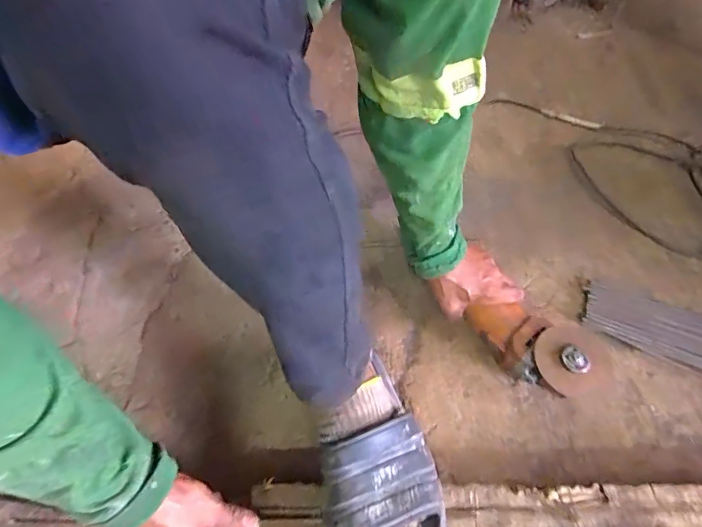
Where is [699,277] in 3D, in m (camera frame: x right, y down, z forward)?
(0.506, 0.020, 0.563)

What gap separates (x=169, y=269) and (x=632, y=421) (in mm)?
650

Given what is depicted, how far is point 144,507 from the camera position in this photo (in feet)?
1.136

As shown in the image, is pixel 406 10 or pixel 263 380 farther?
pixel 263 380

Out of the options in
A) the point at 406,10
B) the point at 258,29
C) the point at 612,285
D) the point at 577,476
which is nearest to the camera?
the point at 258,29

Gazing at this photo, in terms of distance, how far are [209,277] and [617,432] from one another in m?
0.571

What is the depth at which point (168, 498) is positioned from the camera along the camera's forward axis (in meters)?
0.362

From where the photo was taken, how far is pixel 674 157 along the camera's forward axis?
699 millimetres

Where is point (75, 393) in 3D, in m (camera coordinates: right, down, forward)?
(-0.208, 0.099, 0.335)

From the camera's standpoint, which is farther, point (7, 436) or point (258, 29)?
point (7, 436)

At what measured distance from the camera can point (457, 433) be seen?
494mm

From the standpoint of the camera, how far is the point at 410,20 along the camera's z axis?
25.8 centimetres

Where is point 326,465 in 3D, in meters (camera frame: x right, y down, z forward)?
(-0.022, 0.194, 0.402)

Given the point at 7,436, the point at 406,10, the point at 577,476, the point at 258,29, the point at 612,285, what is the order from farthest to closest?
the point at 612,285 → the point at 577,476 → the point at 7,436 → the point at 406,10 → the point at 258,29

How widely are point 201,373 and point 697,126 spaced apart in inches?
37.31

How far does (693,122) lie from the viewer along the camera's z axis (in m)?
0.740

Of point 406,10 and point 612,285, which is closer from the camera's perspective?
point 406,10

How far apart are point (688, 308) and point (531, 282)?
8.42 inches

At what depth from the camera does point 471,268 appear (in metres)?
0.486

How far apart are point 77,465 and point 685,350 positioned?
66.6 cm

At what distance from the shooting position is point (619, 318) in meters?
0.542

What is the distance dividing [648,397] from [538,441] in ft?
0.513

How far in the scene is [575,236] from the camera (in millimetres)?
617
